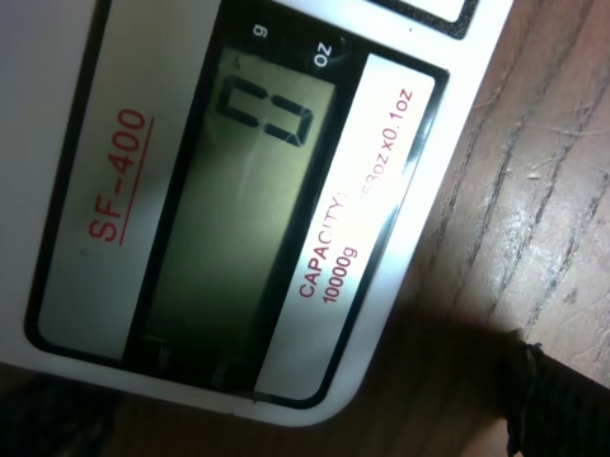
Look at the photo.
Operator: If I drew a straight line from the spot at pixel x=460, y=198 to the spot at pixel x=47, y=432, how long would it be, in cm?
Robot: 9.4 centimetres
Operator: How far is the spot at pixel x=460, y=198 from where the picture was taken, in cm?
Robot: 8.9 centimetres
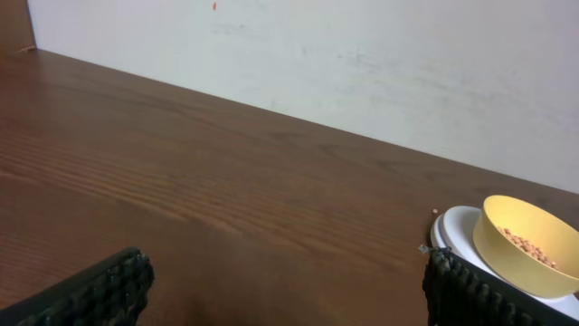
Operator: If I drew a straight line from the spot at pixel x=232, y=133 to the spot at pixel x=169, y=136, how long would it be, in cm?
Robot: 10.1 centimetres
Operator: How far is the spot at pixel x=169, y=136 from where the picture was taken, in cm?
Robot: 43.7 centimetres
